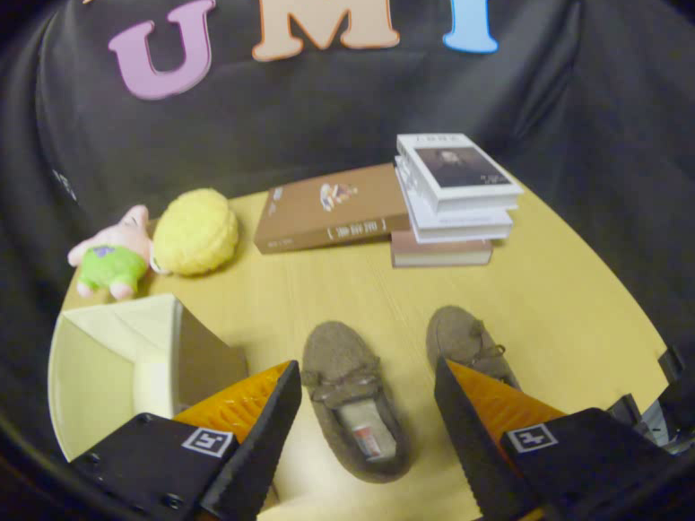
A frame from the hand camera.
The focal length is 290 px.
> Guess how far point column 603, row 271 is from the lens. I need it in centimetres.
39.2 centimetres.
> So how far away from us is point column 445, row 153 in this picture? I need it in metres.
0.543 metres.
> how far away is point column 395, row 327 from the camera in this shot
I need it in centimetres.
38.6 centimetres.
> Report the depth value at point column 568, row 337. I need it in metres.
0.322 metres.
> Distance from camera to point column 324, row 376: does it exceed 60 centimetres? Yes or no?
No.
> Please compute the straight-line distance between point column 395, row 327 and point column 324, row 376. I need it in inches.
5.8 inches.
